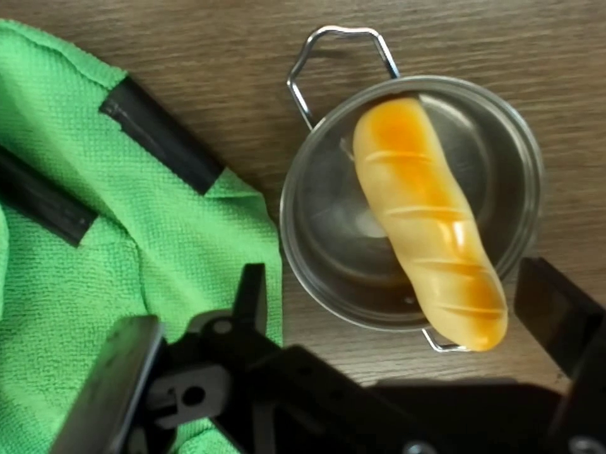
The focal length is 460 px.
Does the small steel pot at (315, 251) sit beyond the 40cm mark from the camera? no
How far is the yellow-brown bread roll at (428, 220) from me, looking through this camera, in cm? 16.2
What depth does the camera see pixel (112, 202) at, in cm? 18.4
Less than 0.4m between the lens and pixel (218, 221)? yes
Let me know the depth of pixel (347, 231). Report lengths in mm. 201
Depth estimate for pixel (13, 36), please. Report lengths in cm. 15.9
